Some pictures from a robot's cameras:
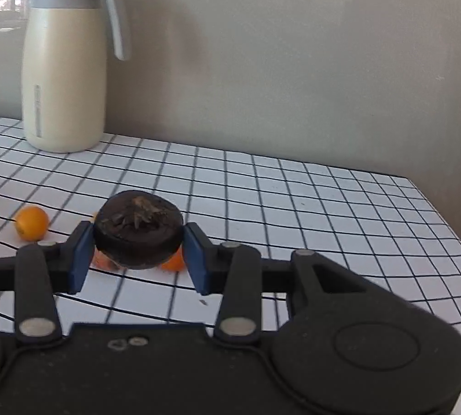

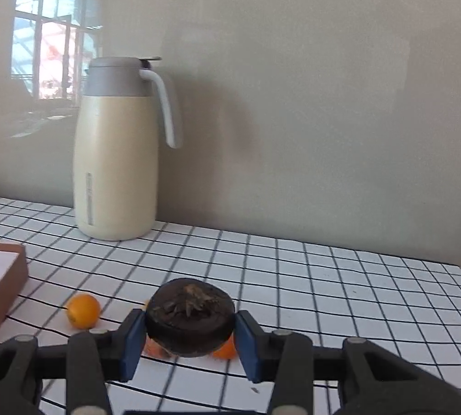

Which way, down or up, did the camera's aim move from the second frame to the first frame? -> down
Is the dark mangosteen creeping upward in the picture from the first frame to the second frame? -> no
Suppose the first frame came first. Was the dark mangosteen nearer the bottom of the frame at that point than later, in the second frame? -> no
